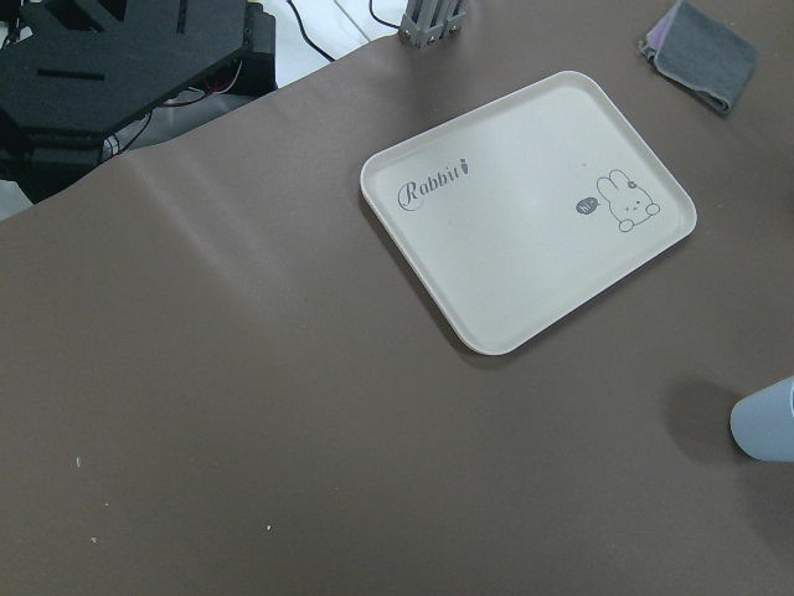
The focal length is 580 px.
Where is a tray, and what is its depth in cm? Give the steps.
Location: (522, 205)
Opposite edges: (471, 112), (591, 296)
Apparent size = √((591 - 471)² + (296 - 112)²) = 220 px
Physical size ≈ 22.2 cm
Distance = focal length × physical size / apparent size = 580 × 22.2 / 220 = 58.5 cm
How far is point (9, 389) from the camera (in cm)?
41.8
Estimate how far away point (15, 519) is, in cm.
39.0
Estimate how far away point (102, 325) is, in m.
0.45
